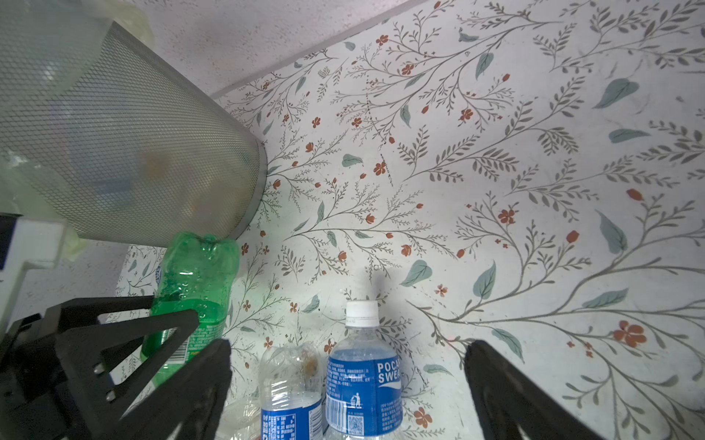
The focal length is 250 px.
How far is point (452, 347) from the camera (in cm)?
22.1
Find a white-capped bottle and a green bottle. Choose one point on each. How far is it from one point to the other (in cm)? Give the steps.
White-capped bottle: pixel (363, 385), depth ≈ 19.1 cm
Green bottle: pixel (199, 263), depth ≈ 22.6 cm
Gap in the image plane ≈ 17.0 cm
Depth gap = 22.6 − 19.1 = 3.5 cm
Distance = √(gap in the image plane² + depth gap²) = √(17.0² + 3.5²) = 17.4 cm
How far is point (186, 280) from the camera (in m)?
0.22
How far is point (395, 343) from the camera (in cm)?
24.4
